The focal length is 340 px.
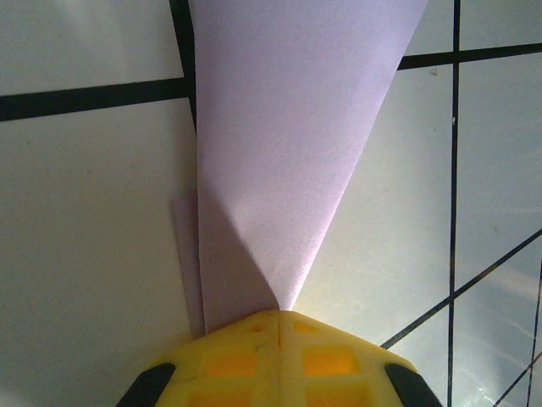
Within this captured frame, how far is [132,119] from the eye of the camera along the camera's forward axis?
66mm

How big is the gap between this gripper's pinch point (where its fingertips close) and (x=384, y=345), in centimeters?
5.7

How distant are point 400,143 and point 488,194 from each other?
0.229 feet

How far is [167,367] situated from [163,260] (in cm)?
2.2

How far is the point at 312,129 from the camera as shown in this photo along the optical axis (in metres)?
0.084

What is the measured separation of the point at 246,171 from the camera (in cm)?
7.6

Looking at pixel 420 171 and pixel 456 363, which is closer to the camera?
pixel 420 171

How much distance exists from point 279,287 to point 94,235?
0.047 metres

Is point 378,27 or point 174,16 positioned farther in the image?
point 378,27

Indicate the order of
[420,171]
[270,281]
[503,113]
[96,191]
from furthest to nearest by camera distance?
[503,113], [420,171], [270,281], [96,191]

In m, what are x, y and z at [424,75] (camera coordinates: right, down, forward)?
(0.052, -0.043, 0.112)

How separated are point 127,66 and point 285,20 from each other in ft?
0.115

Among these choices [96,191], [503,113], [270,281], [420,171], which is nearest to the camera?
[96,191]

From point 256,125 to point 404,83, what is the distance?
6.0cm

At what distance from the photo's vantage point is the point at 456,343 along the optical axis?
16.0 cm

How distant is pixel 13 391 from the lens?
63 mm

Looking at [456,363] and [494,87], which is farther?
[456,363]

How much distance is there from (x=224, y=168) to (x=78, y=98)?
30 millimetres

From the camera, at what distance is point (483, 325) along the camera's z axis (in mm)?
173

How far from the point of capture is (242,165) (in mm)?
76

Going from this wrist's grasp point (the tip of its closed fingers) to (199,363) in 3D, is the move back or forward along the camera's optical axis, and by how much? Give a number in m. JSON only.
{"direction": "back", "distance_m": 0.028}

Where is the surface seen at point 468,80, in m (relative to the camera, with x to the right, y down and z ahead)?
(0.076, -0.048, 0.126)

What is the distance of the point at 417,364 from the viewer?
0.143 metres

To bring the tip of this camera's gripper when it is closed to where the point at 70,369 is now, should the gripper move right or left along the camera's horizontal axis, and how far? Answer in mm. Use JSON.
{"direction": "left", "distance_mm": 42}

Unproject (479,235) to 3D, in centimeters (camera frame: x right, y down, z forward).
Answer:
(9.7, 1.4, 15.3)

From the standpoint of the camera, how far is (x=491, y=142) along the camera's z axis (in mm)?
144

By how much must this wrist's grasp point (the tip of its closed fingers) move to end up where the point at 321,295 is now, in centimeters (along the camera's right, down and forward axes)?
(1.5, -0.6, 1.0)
